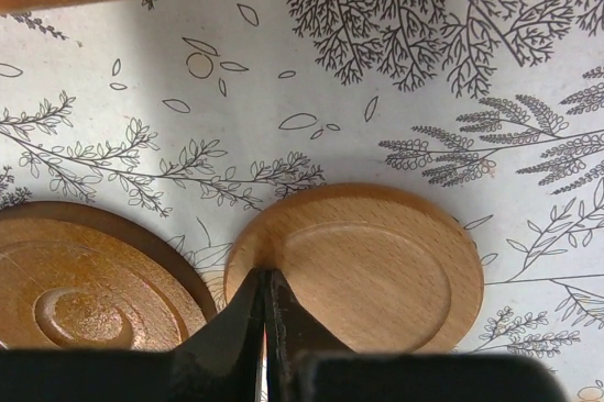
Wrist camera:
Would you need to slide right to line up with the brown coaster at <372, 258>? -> yes
